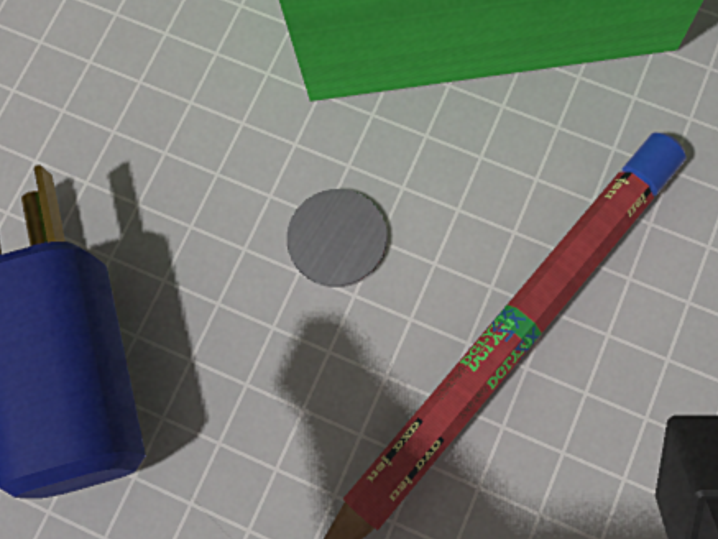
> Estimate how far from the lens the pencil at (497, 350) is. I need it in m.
About 0.201 m.
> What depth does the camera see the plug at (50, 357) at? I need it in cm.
Approximately 18.9 cm.
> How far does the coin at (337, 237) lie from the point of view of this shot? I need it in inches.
Depth: 8.5 in.
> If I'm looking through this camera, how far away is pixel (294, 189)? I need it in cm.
Somewhere near 22.1 cm.
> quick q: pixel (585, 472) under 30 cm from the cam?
Yes.
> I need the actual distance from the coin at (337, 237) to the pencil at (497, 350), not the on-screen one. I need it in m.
Straight line: 0.041 m.
